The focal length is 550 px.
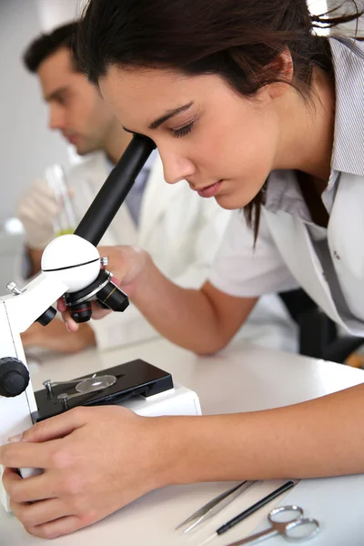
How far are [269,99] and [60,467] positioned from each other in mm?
597

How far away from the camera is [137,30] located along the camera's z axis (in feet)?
2.32

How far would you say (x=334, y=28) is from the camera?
98cm

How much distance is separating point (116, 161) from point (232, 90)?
50.1 inches

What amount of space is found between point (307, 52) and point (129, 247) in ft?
1.61

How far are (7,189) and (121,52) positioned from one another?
2459mm

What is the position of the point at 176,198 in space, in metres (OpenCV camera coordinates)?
(-0.02, -0.23, 1.72)

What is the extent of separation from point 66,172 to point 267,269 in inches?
41.3

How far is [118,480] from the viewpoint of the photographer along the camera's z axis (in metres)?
0.66

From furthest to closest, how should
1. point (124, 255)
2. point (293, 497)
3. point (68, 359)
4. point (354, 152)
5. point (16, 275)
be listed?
point (16, 275) > point (68, 359) > point (124, 255) > point (354, 152) > point (293, 497)

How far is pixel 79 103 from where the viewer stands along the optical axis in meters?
1.89

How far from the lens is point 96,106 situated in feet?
6.23

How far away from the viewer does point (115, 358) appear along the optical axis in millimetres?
1338

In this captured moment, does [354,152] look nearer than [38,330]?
Yes

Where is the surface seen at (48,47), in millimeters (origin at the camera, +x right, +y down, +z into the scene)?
(-460, -776, 1884)

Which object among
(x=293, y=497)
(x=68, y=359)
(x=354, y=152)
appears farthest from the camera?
(x=68, y=359)

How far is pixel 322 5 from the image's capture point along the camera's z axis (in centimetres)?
96

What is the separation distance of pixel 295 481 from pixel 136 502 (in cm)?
20

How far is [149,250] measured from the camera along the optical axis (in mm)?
1733

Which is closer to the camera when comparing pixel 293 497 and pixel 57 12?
pixel 293 497

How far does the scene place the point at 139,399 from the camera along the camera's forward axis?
2.66ft

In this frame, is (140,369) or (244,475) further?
(140,369)

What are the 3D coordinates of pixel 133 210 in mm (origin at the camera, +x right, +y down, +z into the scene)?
(-176, -226, 1980)
